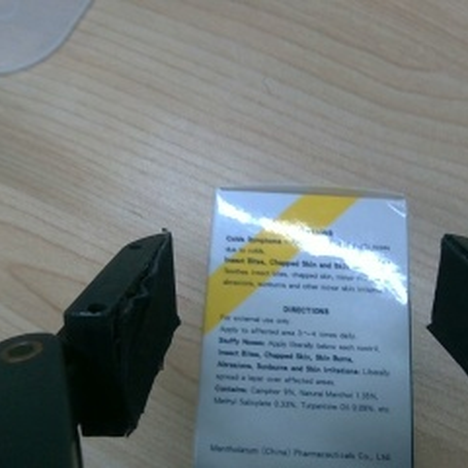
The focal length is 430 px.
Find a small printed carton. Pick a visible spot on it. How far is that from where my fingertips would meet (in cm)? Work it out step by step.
Where the fingertips would meet: at (301, 258), depth ≈ 11.2 cm
Small printed carton: at (311, 332), depth ≈ 9.0 cm
Ahead = object depth - fingertip depth = 9.0 - 11.2 = -2.2 cm
Right of the fingertips ≈ 0.0 cm
Down from the fingertips ≈ 1.5 cm
Straight-line distance = √(ahead² + right² + down²) = √((-2.2)² + 0.0² + 1.5²) = 2.7 cm
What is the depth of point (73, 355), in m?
0.067
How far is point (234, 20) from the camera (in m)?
0.163
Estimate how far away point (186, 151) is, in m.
0.150
